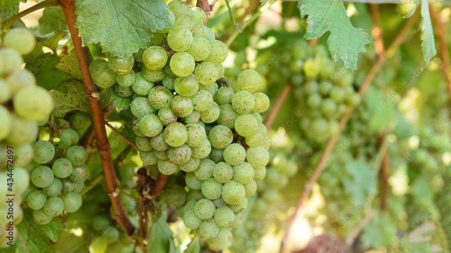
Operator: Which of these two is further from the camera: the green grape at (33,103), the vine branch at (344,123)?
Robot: the vine branch
